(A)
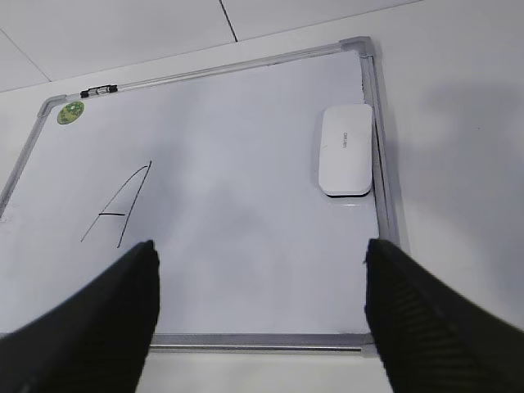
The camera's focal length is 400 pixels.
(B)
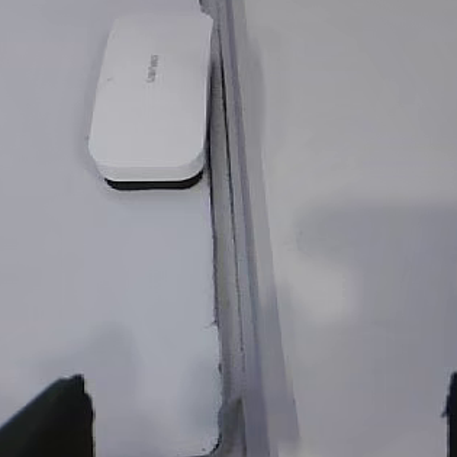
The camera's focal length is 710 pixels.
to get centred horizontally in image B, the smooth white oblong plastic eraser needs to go right.
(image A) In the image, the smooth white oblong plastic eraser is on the right.
